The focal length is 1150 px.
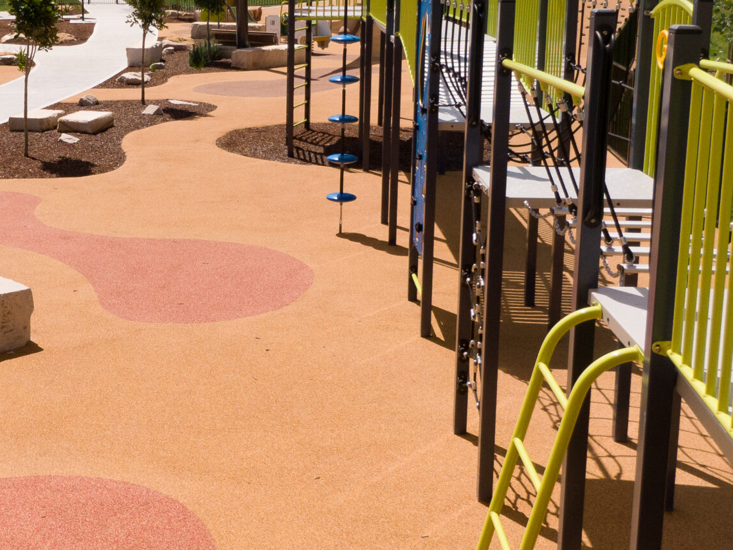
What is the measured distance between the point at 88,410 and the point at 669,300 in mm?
4732

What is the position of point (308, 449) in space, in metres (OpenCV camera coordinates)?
(-0.36, 1.05, 6.97)

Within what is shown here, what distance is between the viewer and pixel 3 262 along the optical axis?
10528 mm

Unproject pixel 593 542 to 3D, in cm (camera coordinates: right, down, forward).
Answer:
(113, 135, 611)

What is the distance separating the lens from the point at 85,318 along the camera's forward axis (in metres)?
9.09

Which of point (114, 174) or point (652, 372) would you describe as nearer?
point (652, 372)

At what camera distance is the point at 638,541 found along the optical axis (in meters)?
3.58

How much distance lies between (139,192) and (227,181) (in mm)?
1237

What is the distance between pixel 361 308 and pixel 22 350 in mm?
2855

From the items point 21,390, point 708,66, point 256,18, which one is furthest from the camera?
point 256,18

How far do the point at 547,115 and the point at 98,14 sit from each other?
3254 centimetres

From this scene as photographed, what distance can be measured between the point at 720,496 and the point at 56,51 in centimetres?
2510

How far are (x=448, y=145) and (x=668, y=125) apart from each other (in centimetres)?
1420

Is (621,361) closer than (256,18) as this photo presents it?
Yes

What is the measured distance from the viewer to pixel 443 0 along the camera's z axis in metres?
9.65

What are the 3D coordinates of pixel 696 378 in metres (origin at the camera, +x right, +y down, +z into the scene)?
(0.92, 0.29, 3.44)

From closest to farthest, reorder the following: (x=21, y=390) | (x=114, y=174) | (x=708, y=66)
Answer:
(x=708, y=66)
(x=21, y=390)
(x=114, y=174)

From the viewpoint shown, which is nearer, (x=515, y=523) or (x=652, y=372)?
(x=652, y=372)

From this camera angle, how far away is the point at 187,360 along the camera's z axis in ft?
27.2

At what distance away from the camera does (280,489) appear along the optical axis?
645 cm

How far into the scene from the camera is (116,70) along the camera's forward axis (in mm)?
25403

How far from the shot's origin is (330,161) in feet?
39.0

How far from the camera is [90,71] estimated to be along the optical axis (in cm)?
2514
